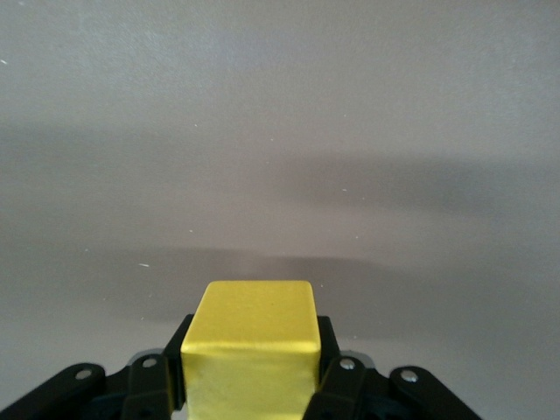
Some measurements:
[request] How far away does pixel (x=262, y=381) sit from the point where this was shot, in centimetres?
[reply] 12.5 cm
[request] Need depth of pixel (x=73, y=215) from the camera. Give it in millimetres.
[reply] 221 mm
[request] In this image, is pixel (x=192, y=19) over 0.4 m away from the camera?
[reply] no
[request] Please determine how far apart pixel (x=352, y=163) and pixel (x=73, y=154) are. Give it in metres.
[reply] 0.173 m
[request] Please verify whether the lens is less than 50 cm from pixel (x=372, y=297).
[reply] yes
